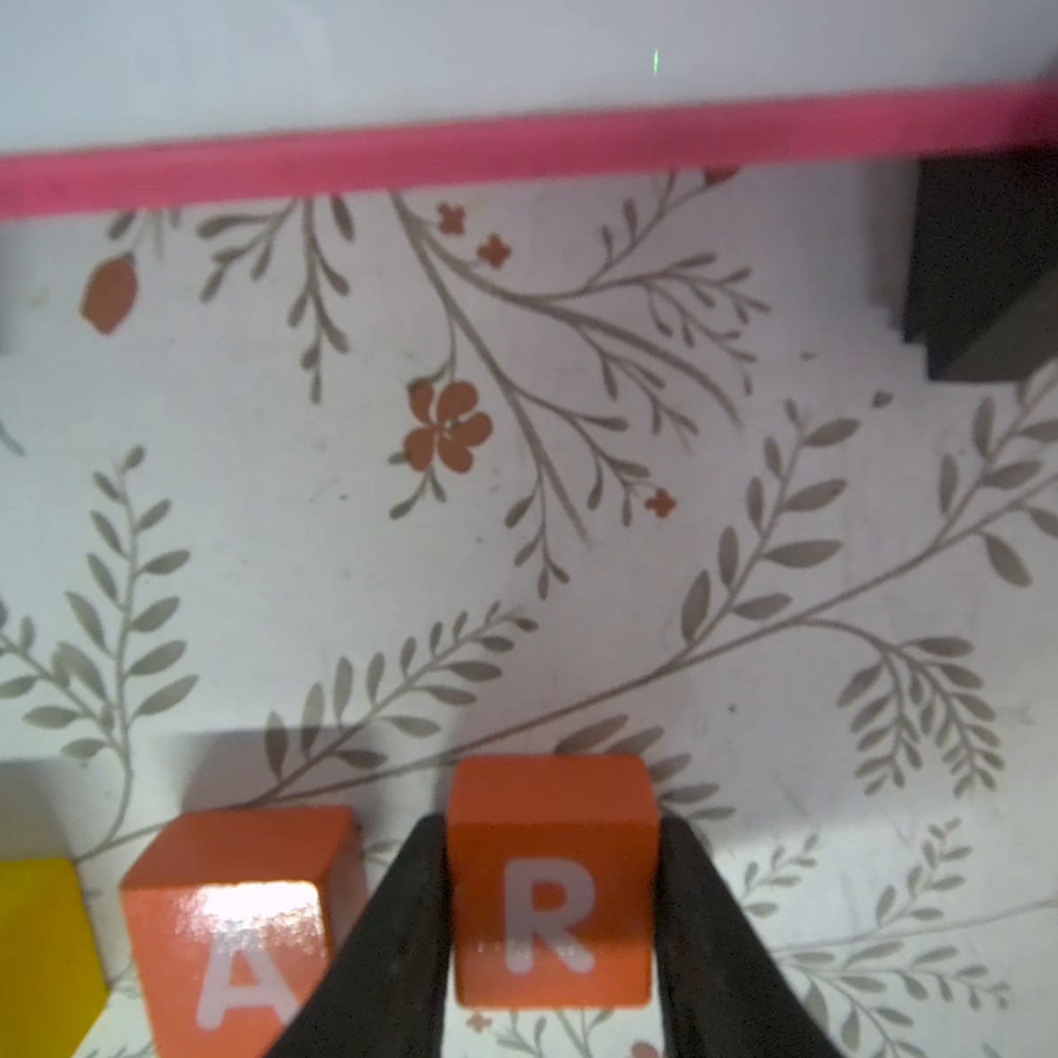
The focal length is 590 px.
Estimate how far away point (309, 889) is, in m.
0.083
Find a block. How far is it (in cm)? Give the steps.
Pixel: (550, 821)
Edges: (453, 882), (654, 881)
Span in pixels = √((654 - 453)² + (882 - 881)²) = 201 px
True span ≈ 2.8 cm
Depth = focal length · true span / span in pixels = 590 · 2.8 / 201 = 8.2 cm
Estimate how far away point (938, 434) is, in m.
0.086
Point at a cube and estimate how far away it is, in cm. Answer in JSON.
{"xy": [244, 887], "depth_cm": 8.3}
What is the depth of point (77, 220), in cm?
7.9
